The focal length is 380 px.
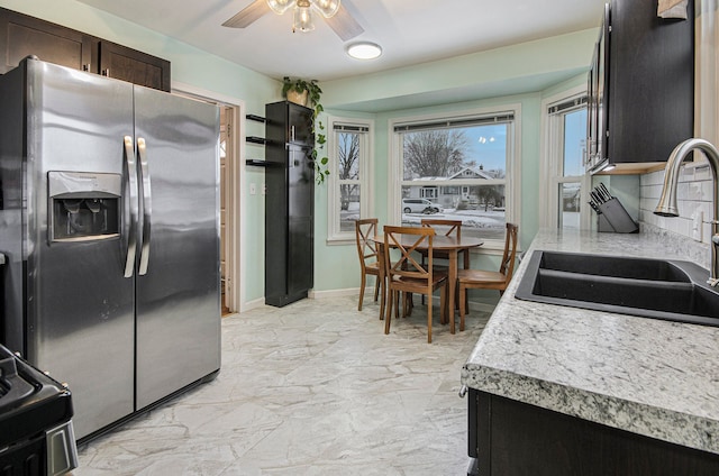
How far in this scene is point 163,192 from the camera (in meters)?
2.04

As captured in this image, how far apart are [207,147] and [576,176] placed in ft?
10.3

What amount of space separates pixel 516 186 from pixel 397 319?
184 cm

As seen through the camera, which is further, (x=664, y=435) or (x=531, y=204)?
(x=531, y=204)

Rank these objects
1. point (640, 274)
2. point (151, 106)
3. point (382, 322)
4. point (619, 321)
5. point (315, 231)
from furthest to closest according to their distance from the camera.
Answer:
point (315, 231) → point (382, 322) → point (151, 106) → point (640, 274) → point (619, 321)

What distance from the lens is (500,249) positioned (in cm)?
402

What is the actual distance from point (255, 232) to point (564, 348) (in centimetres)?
381

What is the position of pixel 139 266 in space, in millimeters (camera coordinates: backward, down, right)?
(-1932, 145, -1111)

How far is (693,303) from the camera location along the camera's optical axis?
1.15 metres

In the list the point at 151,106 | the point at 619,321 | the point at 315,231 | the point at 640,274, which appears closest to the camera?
the point at 619,321

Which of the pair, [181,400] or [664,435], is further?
[181,400]

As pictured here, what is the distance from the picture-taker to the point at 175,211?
82.8 inches

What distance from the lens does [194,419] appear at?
205cm

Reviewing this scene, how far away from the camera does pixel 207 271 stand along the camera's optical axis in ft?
7.63

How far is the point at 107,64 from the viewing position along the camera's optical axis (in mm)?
2518

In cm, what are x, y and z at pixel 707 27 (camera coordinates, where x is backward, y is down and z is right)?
(-136, -75, 124)

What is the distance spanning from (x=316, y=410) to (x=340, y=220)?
113 inches

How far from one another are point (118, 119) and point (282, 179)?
2273 millimetres

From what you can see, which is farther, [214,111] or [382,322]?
[382,322]

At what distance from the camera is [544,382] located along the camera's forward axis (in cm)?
53

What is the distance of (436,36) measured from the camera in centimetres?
317

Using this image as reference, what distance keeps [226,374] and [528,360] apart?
2.40 meters

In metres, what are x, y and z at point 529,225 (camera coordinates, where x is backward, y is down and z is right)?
(-3.91, -0.13, 1.74)
